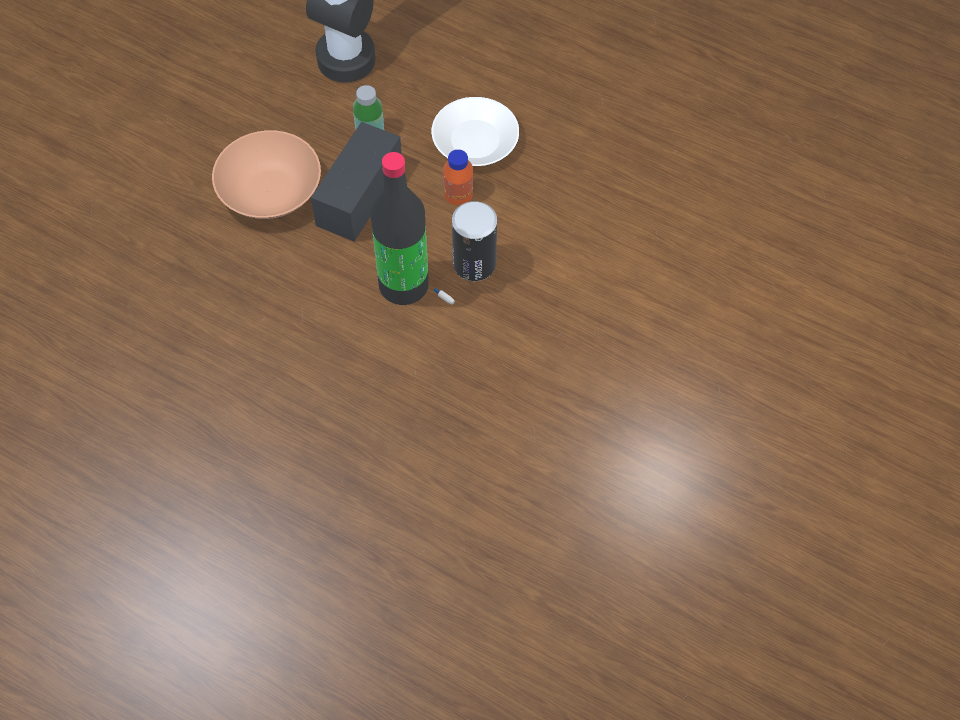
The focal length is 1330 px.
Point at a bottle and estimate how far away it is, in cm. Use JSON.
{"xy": [399, 236], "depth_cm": 184.0}
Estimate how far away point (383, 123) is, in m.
2.13
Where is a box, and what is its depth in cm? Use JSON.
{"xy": [353, 182], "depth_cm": 201.5}
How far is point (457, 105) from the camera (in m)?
2.16
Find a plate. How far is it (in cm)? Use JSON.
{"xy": [476, 130], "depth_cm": 215.6}
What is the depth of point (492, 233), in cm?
192.6
